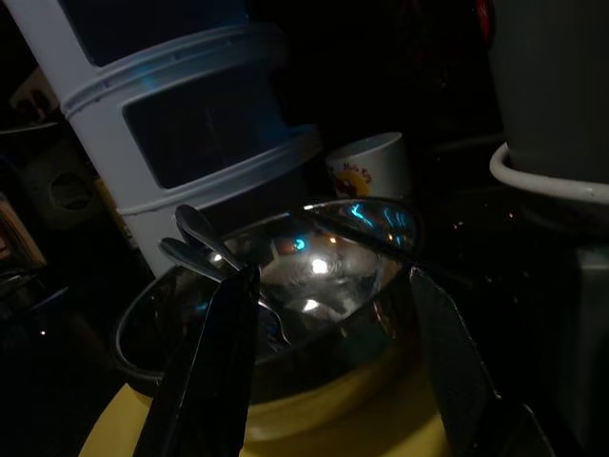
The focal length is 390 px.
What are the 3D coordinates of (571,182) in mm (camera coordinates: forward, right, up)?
(223, 159, 20)

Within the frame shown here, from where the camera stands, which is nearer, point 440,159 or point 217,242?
point 217,242

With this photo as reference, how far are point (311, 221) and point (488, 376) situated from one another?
185 millimetres

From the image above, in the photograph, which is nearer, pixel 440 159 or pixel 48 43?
pixel 48 43

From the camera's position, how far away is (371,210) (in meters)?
0.222

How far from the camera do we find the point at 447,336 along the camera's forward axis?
8.0 centimetres

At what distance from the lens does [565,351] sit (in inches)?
7.77

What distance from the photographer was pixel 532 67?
0.784 feet

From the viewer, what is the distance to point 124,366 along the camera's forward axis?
154 mm

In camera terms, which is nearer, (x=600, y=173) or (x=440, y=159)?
(x=600, y=173)

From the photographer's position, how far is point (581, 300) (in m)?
0.224

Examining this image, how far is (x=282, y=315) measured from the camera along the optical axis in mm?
218

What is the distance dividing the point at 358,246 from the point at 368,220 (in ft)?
0.058

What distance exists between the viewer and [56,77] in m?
0.326

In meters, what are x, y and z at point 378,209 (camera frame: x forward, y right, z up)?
(0.218, 0.041, 0.004)

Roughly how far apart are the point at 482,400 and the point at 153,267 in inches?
14.72

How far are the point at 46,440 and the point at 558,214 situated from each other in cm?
40.7

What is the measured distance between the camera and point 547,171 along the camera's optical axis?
260 millimetres

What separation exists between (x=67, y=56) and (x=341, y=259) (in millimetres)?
279

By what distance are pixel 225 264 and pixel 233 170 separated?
114 millimetres

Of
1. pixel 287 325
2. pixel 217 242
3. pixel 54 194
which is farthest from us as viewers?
pixel 54 194

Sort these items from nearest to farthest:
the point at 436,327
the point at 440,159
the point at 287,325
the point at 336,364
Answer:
the point at 436,327, the point at 336,364, the point at 287,325, the point at 440,159

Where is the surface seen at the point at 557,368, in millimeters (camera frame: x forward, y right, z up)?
(188, 128, -78)
